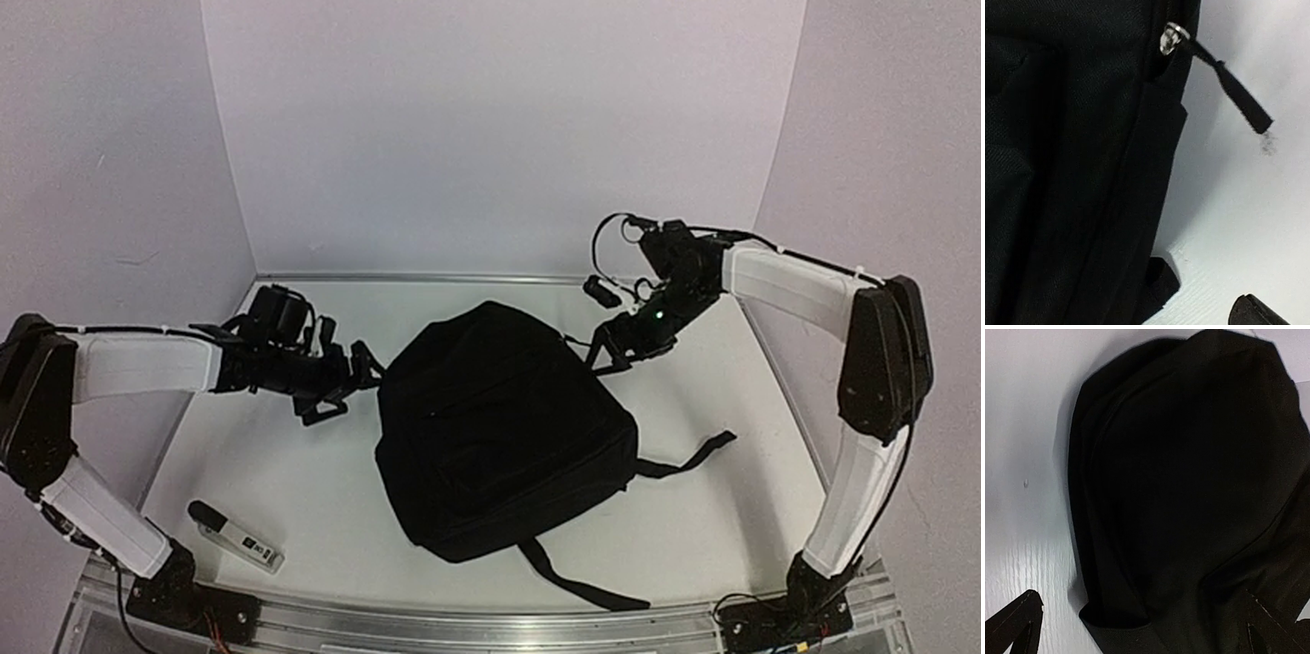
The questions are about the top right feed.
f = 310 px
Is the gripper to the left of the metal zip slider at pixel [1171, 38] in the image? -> Yep
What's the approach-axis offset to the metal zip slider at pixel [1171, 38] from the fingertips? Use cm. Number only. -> 6.2
